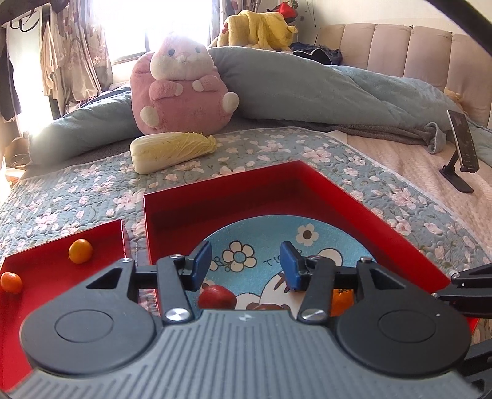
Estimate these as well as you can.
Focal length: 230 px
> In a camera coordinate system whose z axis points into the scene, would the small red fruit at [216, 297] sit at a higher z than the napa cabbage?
no
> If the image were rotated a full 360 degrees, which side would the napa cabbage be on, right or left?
left
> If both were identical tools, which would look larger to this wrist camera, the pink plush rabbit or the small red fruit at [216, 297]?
the small red fruit
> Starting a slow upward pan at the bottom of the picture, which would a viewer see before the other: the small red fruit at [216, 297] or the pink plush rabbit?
the small red fruit
